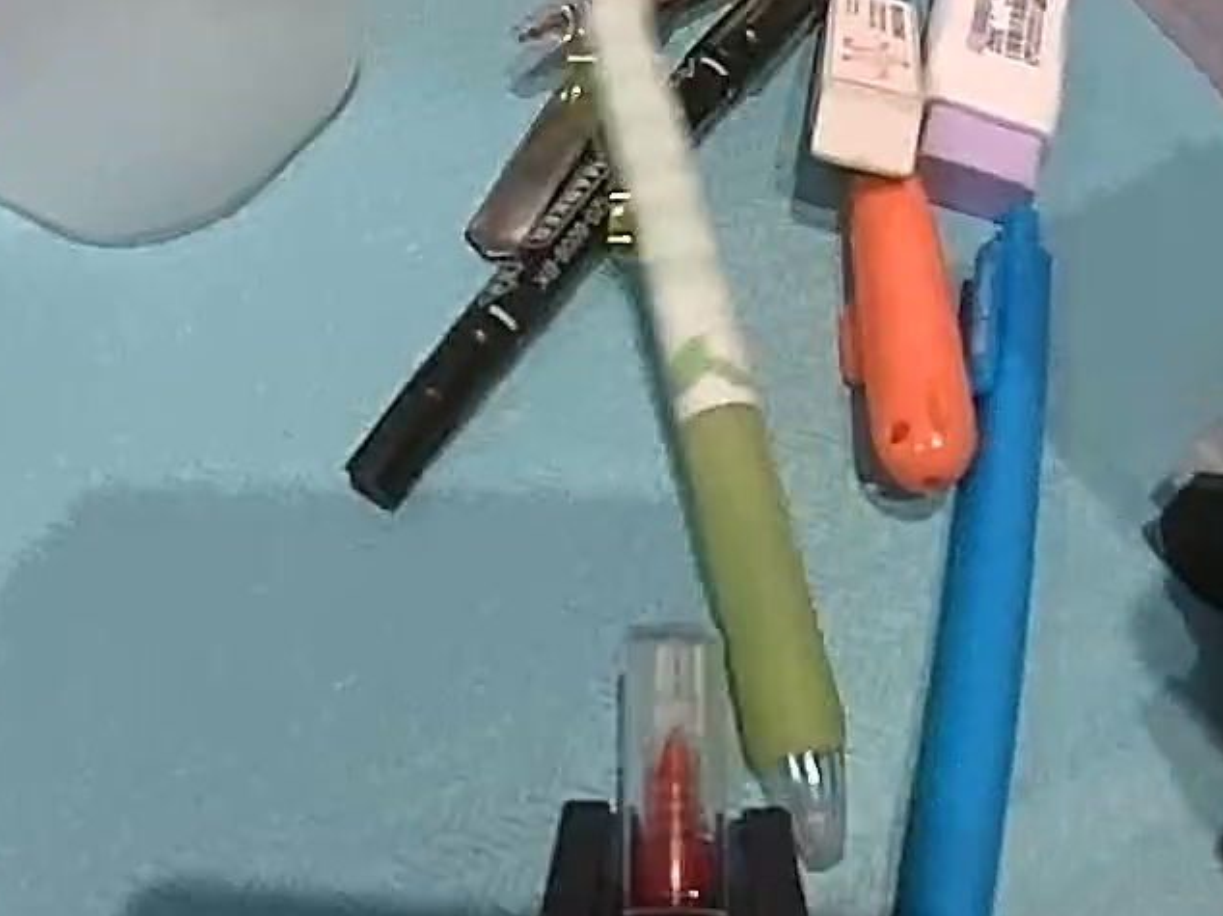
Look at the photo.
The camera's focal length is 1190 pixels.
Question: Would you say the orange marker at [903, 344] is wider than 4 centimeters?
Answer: nope

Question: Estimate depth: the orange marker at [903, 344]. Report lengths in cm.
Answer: 15.3 centimeters

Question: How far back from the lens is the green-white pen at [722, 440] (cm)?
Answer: 14.3 centimeters

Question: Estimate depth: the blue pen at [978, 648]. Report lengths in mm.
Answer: 138 millimeters

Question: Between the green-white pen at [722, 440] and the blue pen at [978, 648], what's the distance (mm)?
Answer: 40 millimeters

